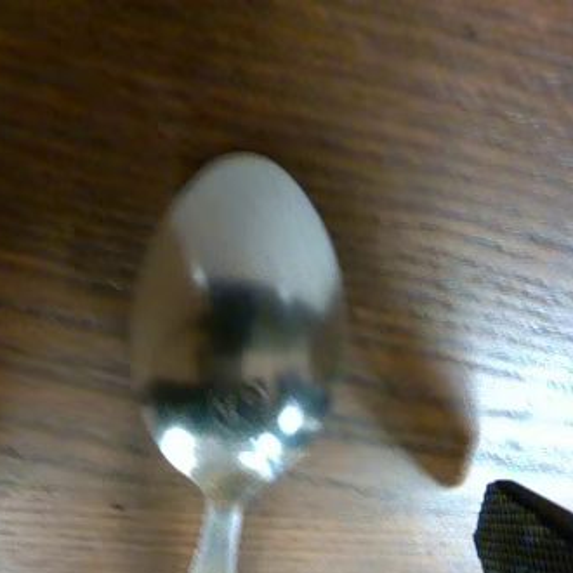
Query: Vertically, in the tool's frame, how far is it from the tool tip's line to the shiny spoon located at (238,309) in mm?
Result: up: 42 millimeters
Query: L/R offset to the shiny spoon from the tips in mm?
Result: right: 4 millimeters
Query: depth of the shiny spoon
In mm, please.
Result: 71 millimeters
